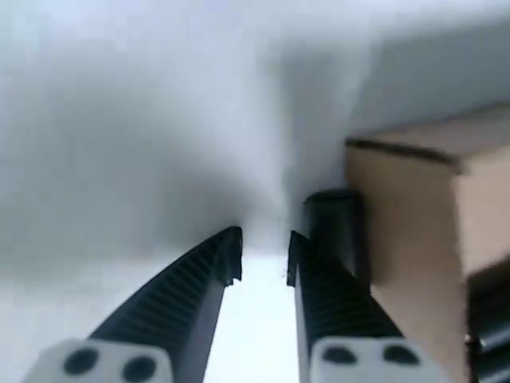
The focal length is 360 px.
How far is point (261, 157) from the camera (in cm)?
11.3
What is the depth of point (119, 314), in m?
0.089
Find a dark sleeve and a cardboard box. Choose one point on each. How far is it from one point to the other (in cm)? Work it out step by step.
Dark sleeve: pixel (331, 227), depth ≈ 12.0 cm
Cardboard box: pixel (414, 207), depth ≈ 10.2 cm
Offset across the image ≈ 2.2 cm
Depth offset = 12.0 - 10.2 = 1.8 cm
Total distance = √(offset across the image² + depth offset²) = √(2.2² + 1.8²) = 2.8 cm
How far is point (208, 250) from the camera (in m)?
0.113
